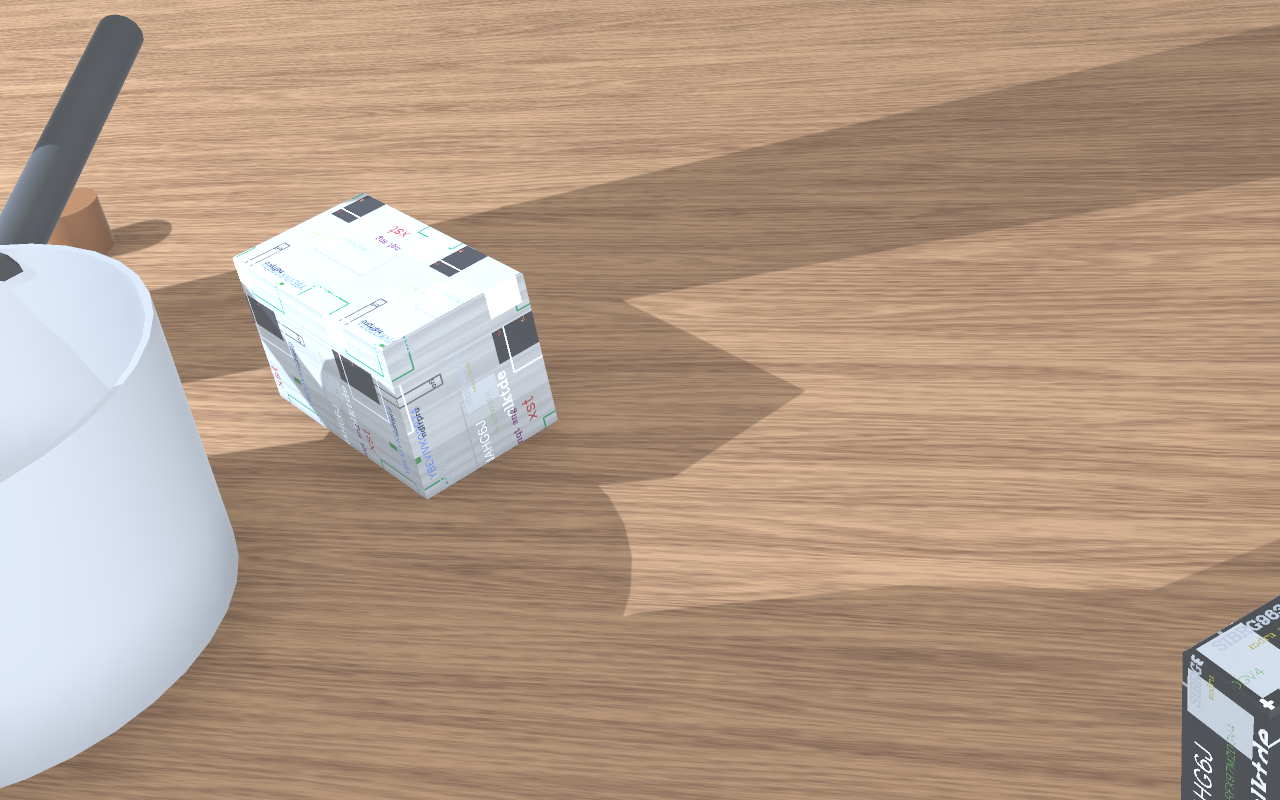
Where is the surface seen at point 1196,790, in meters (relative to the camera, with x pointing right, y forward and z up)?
(0.149, 0.464, -0.105)

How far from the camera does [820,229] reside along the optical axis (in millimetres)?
834

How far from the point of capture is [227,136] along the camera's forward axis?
1.046m

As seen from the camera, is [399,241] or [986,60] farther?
[986,60]

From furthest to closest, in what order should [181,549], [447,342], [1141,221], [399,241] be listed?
[1141,221]
[399,241]
[447,342]
[181,549]

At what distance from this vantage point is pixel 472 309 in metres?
0.686

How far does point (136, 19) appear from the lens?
1246 millimetres

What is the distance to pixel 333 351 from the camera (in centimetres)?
70.8

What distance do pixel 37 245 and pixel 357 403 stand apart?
14.2cm

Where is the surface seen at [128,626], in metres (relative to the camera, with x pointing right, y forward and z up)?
(-0.181, 0.615, -0.080)

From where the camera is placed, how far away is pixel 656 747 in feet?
1.878

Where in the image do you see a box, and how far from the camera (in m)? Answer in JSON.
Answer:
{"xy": [399, 340], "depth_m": 0.669}

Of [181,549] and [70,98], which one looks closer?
[181,549]

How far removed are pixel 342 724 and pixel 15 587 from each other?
11.9 centimetres

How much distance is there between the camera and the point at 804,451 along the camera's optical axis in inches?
27.21

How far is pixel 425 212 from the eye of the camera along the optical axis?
3.015 ft

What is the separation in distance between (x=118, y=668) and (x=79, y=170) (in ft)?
0.815

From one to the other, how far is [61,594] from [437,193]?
0.399 m
